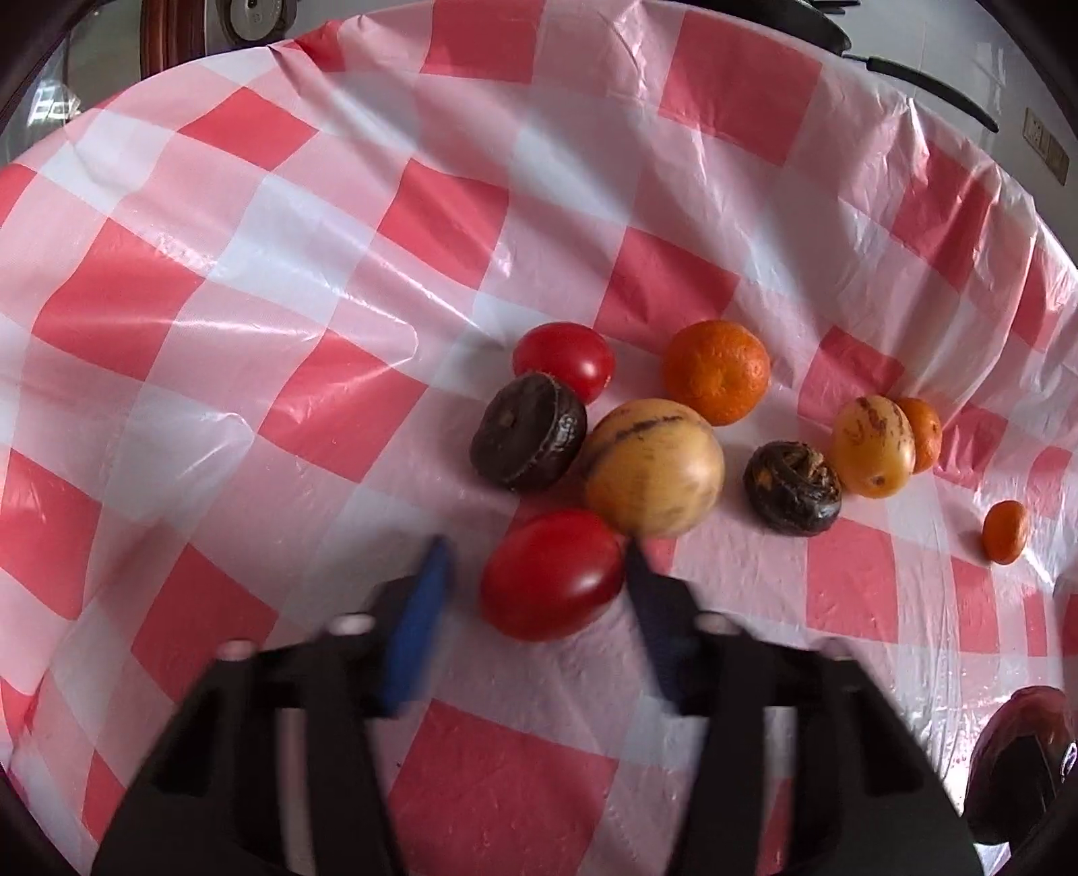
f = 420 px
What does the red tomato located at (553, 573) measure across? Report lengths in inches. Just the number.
1.6
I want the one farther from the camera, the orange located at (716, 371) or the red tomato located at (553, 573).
orange
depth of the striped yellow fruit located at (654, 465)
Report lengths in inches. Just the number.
4.3
